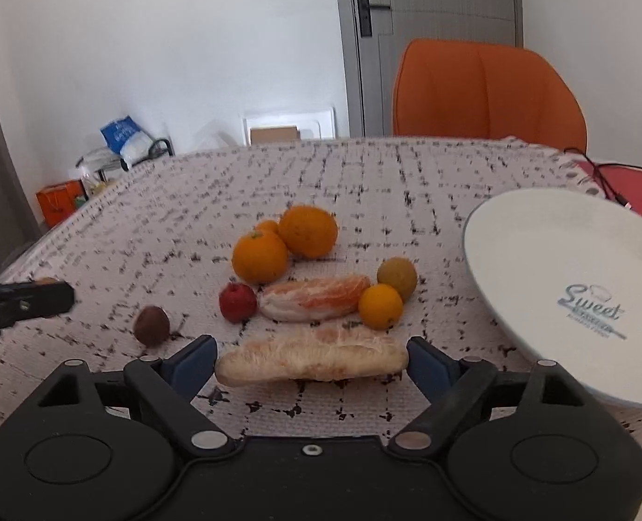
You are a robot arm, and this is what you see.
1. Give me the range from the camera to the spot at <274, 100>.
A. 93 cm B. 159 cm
B. 159 cm
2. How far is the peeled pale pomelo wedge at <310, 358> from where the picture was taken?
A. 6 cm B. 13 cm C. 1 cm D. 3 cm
B. 13 cm
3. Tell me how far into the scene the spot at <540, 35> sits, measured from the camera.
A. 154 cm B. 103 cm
B. 103 cm
